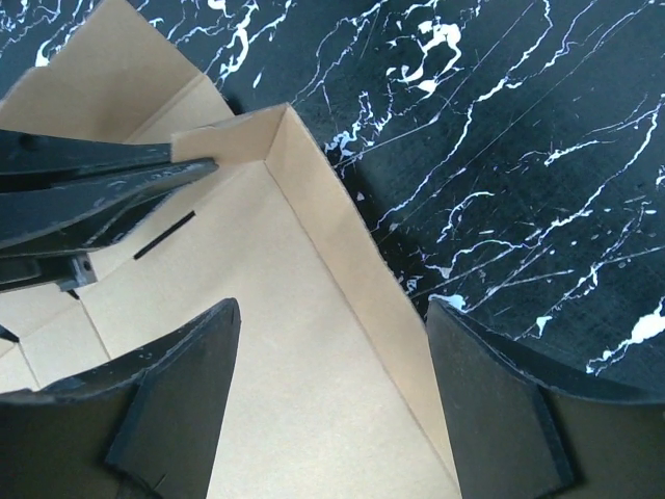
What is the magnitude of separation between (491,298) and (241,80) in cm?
20.5

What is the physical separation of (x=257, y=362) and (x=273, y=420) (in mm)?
39

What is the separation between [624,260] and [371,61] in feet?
0.58

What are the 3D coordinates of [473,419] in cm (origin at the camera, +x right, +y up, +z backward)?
(3.3, -4.0, -9.8)

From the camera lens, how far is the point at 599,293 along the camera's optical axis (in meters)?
0.21

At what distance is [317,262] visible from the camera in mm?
251

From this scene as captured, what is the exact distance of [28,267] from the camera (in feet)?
0.61

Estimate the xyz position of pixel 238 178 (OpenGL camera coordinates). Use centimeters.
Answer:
(-6.4, 4.9, -26.3)

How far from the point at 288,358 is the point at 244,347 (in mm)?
31

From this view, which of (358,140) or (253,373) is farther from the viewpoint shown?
(253,373)

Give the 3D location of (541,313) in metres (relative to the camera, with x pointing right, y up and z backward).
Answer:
(0.111, -0.032, -0.220)

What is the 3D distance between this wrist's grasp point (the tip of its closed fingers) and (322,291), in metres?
0.10

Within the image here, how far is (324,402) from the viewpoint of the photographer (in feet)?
0.83

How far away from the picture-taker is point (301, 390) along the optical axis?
256 millimetres

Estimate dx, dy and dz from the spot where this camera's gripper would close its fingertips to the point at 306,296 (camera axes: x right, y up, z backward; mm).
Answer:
(-17, -7, -104)

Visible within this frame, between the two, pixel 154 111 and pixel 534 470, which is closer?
pixel 534 470

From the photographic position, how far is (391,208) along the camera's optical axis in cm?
23.9

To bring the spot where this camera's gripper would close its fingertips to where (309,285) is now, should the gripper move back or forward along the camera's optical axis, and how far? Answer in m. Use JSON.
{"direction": "forward", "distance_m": 0.103}

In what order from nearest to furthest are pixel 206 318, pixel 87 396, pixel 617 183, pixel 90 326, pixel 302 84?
1. pixel 87 396
2. pixel 206 318
3. pixel 617 183
4. pixel 302 84
5. pixel 90 326

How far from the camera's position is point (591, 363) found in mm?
214

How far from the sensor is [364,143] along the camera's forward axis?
0.24 meters

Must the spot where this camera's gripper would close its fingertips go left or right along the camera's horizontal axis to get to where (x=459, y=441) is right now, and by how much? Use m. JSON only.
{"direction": "right", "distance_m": 0.035}

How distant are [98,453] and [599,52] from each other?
0.866 feet

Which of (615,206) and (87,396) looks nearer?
(87,396)

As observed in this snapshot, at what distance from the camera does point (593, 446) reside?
0.179 feet

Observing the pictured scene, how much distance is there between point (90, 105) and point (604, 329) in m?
0.32

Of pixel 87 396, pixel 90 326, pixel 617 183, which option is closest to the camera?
pixel 87 396
